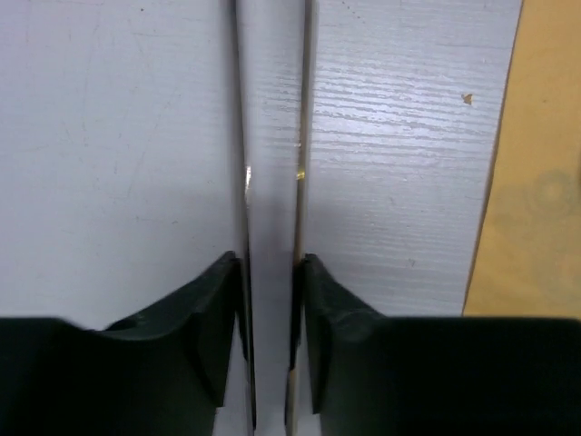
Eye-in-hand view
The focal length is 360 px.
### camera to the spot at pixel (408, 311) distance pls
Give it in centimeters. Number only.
16.3

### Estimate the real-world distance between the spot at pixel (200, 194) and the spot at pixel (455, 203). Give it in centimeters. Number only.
11.4

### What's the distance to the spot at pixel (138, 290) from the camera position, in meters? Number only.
0.173

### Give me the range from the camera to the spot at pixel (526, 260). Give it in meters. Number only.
0.155

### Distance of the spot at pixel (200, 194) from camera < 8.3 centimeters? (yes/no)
no

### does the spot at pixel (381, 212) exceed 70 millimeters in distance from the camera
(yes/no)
yes

